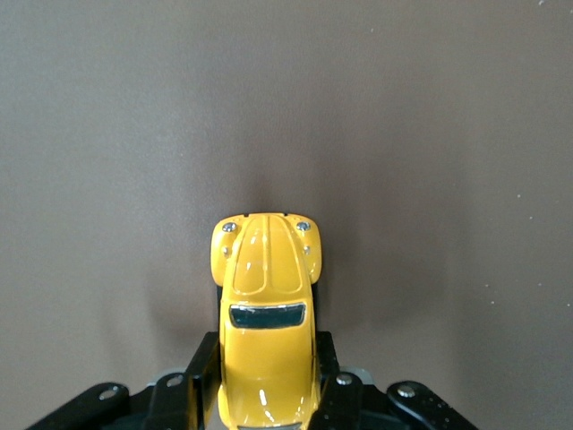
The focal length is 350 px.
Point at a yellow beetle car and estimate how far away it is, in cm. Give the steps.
Position in the image: (265, 254)
Endpoints: (219, 321), (314, 321)
Apparent size = 314 - 219 = 95 px
Actual size ≈ 3.5 cm
Depth = focal length · actual size / apparent size = 350 · 3.5 / 95 = 12.9 cm
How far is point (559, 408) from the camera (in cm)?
18.7
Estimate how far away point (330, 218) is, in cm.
16.5
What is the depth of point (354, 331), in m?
0.172
